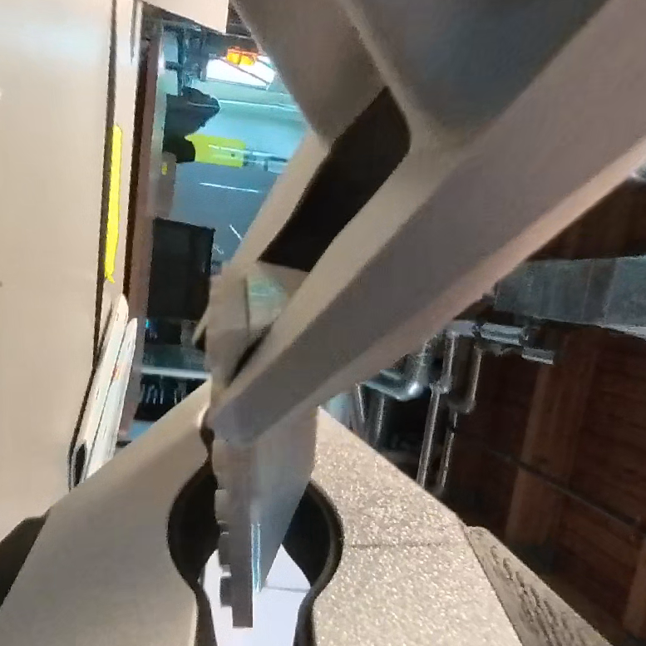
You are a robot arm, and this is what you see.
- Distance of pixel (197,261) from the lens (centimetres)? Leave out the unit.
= 325.9
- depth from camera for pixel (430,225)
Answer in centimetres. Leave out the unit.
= 6.7
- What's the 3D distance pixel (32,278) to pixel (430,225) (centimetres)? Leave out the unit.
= 14.3
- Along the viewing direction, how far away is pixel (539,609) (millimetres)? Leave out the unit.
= 79
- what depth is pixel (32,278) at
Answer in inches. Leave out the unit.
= 7.1
